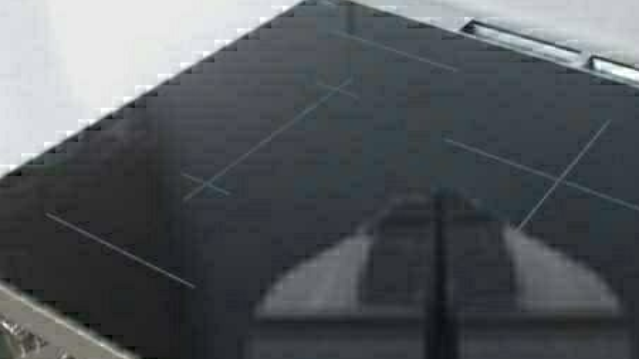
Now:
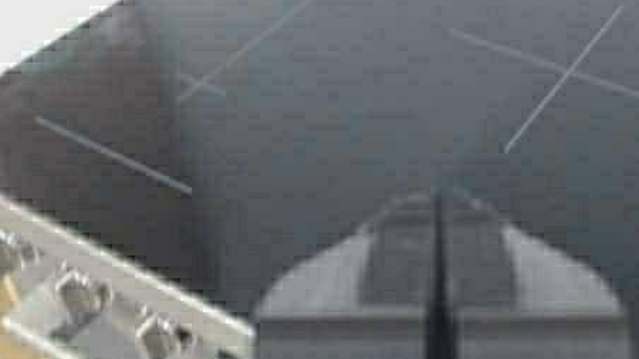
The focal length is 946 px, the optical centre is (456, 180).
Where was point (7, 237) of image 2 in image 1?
[10, 328]
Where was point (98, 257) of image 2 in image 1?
[99, 348]
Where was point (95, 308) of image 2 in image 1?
out of view
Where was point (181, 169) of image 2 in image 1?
[183, 264]
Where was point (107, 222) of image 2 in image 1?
[109, 314]
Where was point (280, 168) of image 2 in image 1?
[279, 265]
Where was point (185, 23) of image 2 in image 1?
[192, 125]
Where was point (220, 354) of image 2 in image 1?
out of view
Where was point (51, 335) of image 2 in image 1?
out of view
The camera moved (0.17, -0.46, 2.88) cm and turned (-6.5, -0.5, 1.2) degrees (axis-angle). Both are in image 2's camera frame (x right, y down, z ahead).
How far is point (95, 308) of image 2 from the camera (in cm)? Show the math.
In image 1: out of view, so can't triangulate
Estimated depth ≈ 67.7 cm
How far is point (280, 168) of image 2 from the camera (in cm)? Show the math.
In image 1: (279, 265)
Lens distortion: small
With the camera's turn undone = (279, 265) rotated by (6.5, 0.5, -1.2) degrees = (289, 161)
Parallax in x = 289 - 280 = 9 px, too small to triangulate
Estimated depth ≈ 66.2 cm
